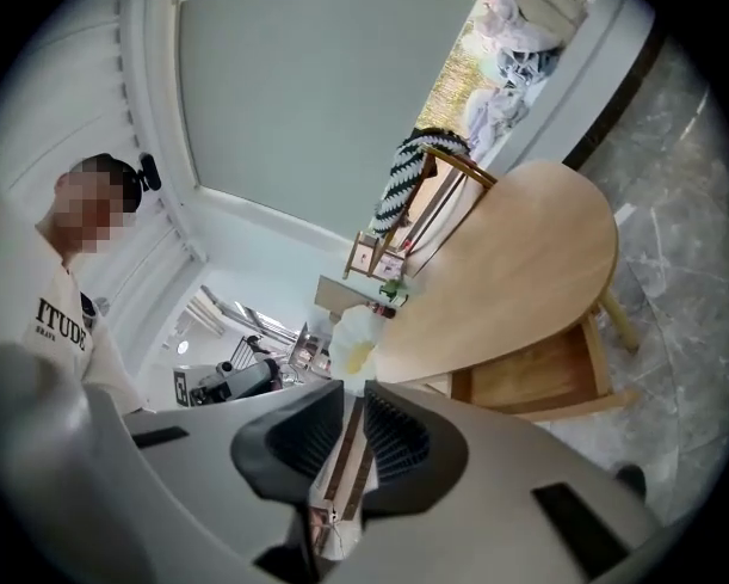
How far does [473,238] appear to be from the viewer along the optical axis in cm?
52.7

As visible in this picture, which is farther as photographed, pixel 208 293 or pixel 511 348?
pixel 208 293

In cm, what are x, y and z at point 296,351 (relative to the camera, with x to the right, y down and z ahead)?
(-88.6, 78.1, 219.9)

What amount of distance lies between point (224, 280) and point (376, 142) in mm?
2904

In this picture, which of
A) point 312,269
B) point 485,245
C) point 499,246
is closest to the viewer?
point 499,246

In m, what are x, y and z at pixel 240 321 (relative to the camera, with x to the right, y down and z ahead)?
(-4.686, 1.126, 5.945)

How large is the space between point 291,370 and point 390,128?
2665 mm

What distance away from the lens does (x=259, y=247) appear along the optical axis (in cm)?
158.5

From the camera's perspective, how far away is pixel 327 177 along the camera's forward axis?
3.602 ft

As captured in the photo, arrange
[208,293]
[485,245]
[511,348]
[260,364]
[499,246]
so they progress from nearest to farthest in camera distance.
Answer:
[260,364] < [511,348] < [499,246] < [485,245] < [208,293]

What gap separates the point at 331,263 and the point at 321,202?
0.503 m

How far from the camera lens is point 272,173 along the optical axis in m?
1.132

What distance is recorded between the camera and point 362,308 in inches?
70.03

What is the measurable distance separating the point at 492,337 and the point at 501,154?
2.700ft

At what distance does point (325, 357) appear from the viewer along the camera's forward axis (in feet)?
8.684

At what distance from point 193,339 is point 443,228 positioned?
9159 millimetres

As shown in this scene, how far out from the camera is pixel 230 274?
7.357ft

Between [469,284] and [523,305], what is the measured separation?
19.6cm

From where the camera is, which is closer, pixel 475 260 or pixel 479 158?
pixel 475 260

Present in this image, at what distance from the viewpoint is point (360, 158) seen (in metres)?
0.949

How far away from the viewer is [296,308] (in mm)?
2525

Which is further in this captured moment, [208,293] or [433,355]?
[208,293]

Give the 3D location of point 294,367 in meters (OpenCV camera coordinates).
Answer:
(-0.937, 1.007, 2.205)
